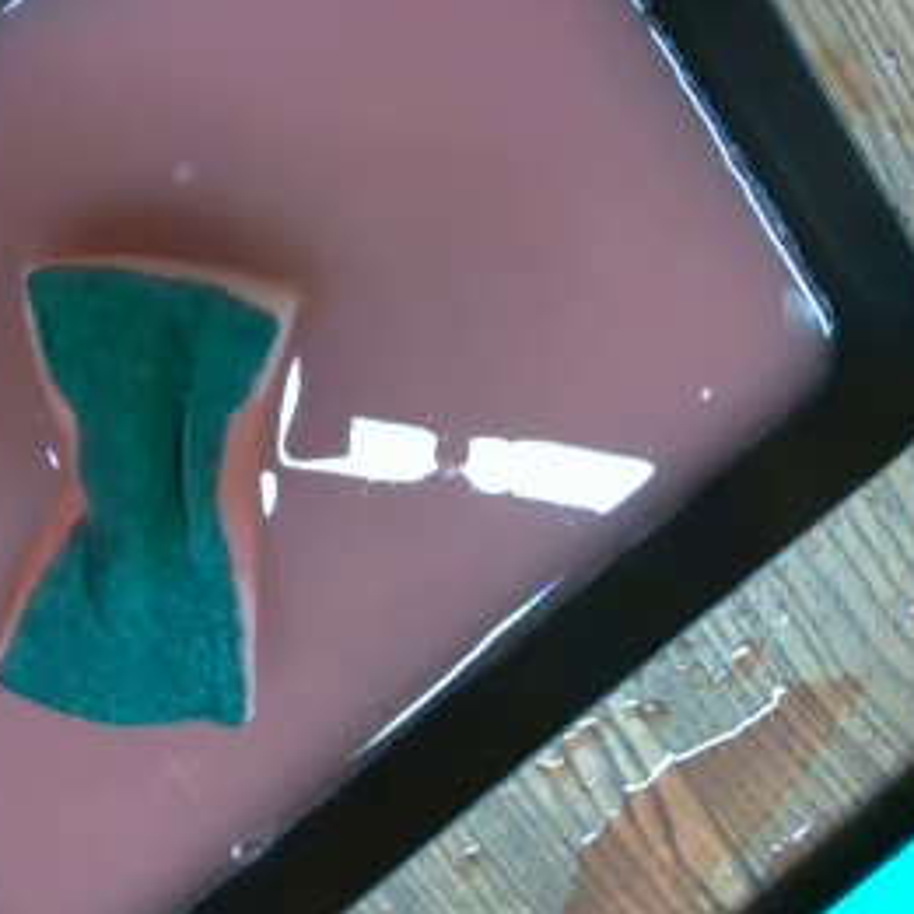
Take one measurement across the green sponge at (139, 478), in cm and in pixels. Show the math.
Physical size ≈ 8.8 cm
Opposite edges: (122, 724), (154, 277)
Size in the image = √((154 − 122)² + (724 − 277)²) = 448 px
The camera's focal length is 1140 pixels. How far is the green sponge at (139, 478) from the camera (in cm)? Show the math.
Depth = focal length × physical size / size in the image = 1140 × 8.8 / 448 = 22.4 cm
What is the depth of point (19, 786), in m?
0.249
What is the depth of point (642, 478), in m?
0.267
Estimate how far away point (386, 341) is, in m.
0.247
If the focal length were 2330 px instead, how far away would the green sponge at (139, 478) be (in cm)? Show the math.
Depth = focal length × physical size / size in the image = 2330 × 8.8 / 448 = 45.8 cm
